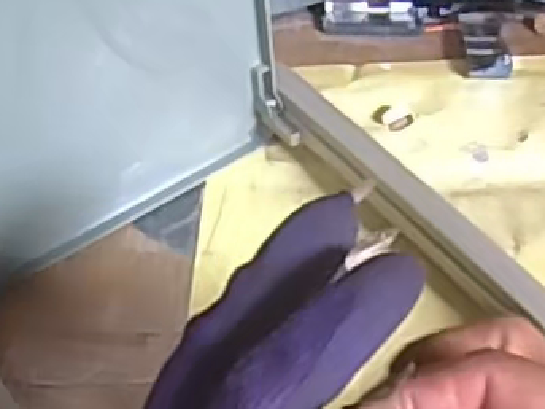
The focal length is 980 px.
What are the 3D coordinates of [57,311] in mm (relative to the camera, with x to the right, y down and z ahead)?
(-95, 47, 432)

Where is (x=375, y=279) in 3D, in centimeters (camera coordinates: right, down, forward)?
(2.5, 1.8, 23.8)

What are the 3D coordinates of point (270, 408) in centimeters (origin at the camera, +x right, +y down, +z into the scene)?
(0.0, 4.7, 22.3)

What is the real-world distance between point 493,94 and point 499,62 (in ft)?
0.06

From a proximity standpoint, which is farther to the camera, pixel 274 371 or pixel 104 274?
pixel 104 274

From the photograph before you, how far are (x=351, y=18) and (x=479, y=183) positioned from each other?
0.473 feet

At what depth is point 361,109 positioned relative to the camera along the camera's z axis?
0.50m

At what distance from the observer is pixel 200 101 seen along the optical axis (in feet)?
1.53

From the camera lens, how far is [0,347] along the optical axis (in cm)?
41.8

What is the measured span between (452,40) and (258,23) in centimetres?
13.3

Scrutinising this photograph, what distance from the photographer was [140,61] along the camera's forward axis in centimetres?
43.2

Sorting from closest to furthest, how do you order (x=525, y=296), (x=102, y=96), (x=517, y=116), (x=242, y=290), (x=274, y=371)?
1. (x=274, y=371)
2. (x=242, y=290)
3. (x=525, y=296)
4. (x=102, y=96)
5. (x=517, y=116)

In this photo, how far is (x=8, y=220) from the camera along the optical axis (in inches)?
17.18

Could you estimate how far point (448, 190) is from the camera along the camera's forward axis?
46.9cm

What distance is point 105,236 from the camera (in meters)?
0.46

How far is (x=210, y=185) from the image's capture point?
0.48 meters

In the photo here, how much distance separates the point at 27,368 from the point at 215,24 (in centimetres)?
17.1

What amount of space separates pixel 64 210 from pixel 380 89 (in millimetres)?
174

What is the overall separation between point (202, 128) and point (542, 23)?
19.7cm

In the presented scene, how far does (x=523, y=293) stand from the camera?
38.3 cm

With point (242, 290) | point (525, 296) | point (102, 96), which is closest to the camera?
point (242, 290)

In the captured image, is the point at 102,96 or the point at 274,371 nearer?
the point at 274,371

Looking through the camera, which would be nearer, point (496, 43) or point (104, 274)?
point (104, 274)
